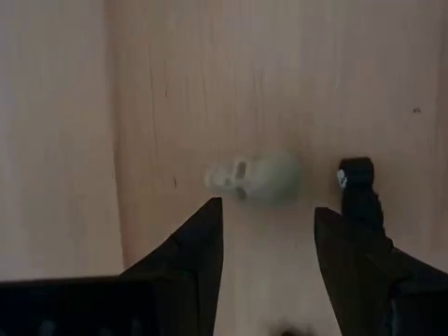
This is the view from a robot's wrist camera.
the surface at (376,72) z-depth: 11.0 cm
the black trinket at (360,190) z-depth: 10.9 cm
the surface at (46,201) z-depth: 13.1 cm
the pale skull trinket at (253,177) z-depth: 11.4 cm
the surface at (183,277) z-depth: 6.0 cm
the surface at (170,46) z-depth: 11.8 cm
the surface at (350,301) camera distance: 7.4 cm
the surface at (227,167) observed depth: 12.0 cm
